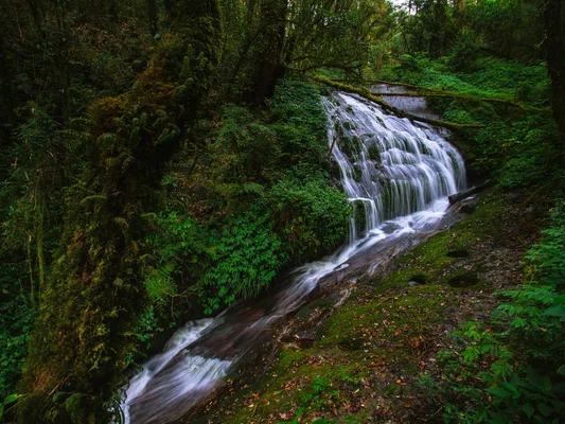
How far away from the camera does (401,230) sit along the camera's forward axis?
822 cm

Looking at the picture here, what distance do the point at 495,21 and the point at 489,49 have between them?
143 centimetres

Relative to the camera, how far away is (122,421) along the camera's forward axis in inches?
84.5

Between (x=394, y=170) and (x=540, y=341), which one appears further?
(x=394, y=170)

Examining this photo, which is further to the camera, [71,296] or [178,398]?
[178,398]

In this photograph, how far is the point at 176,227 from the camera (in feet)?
21.3

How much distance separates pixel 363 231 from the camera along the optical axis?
8.24m

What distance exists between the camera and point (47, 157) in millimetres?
3344

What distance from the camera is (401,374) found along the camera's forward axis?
3223 millimetres

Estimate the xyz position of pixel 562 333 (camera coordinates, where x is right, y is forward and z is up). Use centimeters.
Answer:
(205, 229, -89)

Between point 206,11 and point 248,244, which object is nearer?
point 206,11

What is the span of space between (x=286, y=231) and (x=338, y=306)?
2.27 meters

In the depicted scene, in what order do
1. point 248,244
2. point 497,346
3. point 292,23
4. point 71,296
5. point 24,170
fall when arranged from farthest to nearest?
point 292,23 → point 248,244 → point 24,170 → point 497,346 → point 71,296

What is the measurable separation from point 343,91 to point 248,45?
25.7ft

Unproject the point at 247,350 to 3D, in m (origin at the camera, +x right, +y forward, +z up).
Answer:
(-0.58, 4.83, -2.26)

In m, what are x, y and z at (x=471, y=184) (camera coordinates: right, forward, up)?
(6.24, 10.20, 0.90)

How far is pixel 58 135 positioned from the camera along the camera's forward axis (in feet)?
14.4

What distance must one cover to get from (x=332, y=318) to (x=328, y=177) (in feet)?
16.0

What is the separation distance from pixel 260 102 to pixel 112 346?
874 cm

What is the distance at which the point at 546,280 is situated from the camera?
2.93 m

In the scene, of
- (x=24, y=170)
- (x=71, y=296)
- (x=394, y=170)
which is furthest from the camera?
(x=394, y=170)

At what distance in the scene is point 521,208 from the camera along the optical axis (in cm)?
602

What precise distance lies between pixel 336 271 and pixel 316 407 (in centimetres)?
373
